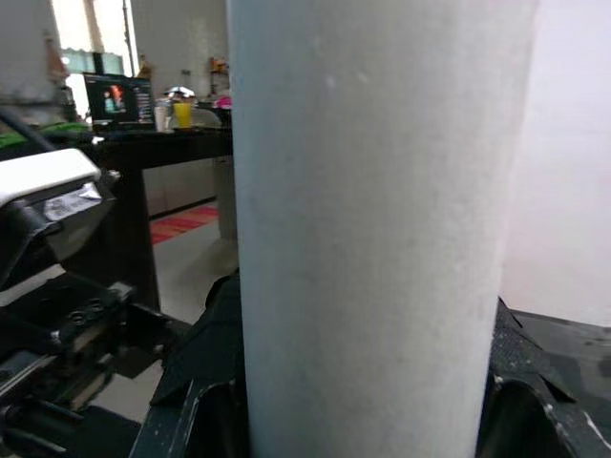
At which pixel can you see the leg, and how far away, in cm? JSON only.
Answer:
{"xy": [372, 230], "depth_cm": 4.9}

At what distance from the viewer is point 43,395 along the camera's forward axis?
136mm

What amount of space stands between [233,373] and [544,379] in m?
0.049

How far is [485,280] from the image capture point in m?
0.053

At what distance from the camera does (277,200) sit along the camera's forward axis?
0.052m

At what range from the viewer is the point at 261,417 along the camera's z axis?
0.194ft

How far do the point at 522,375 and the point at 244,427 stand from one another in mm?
45

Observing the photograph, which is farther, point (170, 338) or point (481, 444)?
point (170, 338)

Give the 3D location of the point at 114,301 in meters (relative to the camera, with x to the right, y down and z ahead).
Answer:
(-0.083, 0.033, 0.167)

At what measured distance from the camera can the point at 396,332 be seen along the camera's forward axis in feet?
0.166

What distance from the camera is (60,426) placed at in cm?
13.0

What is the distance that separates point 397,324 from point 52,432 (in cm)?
13.6

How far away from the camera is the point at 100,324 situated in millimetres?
158

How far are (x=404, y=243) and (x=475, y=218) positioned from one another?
0.011 meters

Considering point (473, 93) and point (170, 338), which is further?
point (170, 338)

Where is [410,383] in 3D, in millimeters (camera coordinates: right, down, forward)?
(14, 21, 52)

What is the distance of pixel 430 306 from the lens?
5.1cm
